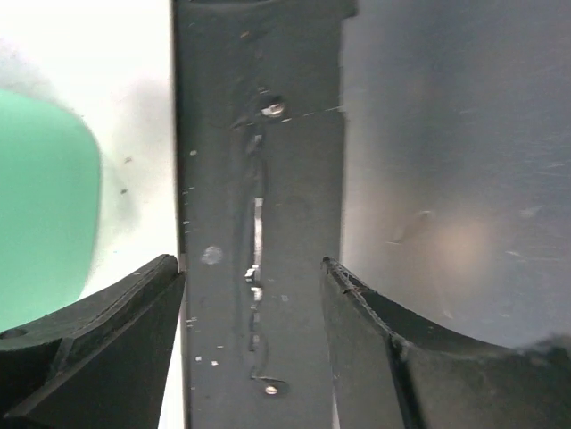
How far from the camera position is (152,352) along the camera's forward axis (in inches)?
4.25

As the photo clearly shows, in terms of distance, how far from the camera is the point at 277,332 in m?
0.340

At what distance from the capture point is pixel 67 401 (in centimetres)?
6.1

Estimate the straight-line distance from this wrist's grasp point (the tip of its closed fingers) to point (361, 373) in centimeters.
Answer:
7.4

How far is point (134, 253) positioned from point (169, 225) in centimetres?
4.0

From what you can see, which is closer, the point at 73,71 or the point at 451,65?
the point at 73,71

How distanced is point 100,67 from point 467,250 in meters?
0.338

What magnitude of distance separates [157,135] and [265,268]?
0.141m

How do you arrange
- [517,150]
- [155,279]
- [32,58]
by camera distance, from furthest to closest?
1. [517,150]
2. [32,58]
3. [155,279]

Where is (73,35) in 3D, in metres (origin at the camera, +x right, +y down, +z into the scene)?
(-0.164, -0.138, 0.288)

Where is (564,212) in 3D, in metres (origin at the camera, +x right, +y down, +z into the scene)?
(0.236, -0.002, 0.340)

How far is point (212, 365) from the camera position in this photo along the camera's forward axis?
1.123 ft

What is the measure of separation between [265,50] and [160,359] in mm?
252

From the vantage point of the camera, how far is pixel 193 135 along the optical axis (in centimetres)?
30.8

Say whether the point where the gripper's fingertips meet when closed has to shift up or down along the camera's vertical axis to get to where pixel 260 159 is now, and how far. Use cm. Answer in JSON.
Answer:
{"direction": "up", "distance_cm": 6.3}

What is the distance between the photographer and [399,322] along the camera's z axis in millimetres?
86

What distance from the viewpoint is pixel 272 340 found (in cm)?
34.1

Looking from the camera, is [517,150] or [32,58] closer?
[32,58]

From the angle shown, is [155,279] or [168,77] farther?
[168,77]

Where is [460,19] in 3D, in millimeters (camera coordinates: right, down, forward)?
(135, -151, 307)

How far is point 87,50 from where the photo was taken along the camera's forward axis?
11.44 inches

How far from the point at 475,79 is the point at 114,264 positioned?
332 millimetres

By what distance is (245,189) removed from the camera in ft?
1.040

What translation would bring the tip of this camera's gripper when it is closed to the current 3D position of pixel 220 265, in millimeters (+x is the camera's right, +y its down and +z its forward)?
(-41, 25, 178)

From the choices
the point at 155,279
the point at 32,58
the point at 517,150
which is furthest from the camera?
the point at 517,150

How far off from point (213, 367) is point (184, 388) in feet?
0.113

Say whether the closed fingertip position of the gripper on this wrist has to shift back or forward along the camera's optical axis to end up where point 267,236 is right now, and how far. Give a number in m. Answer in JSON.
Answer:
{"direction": "forward", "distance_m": 0.177}
